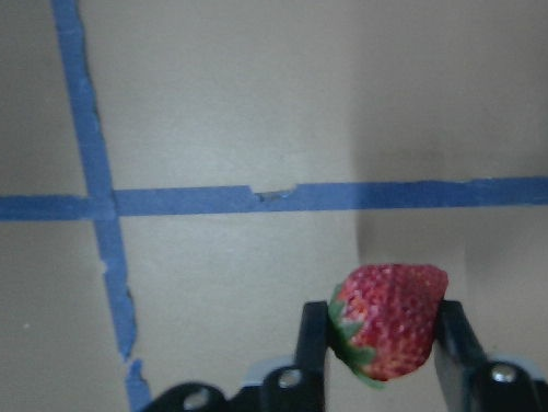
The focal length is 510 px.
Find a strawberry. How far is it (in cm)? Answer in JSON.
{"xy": [383, 308], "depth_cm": 13.6}
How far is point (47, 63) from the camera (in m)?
0.170
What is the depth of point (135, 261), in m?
0.186
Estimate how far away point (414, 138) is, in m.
0.167
